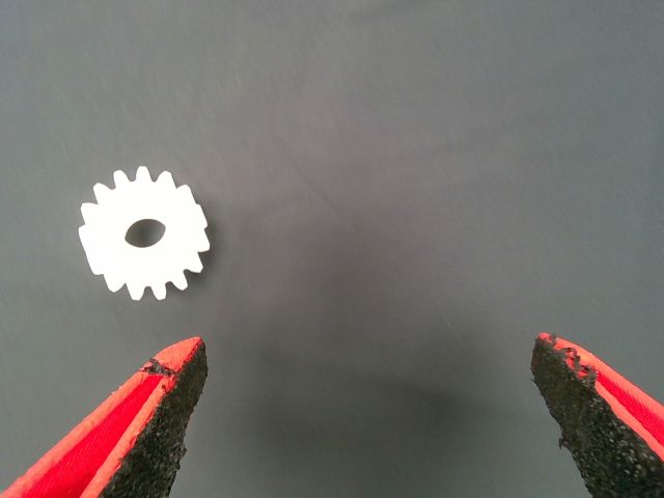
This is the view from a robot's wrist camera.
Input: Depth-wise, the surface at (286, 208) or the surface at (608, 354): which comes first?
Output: the surface at (286, 208)
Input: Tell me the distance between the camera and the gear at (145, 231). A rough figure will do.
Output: 0.15 m
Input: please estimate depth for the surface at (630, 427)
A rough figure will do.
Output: 0.07 m
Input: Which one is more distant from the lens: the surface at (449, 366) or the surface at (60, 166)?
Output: the surface at (449, 366)
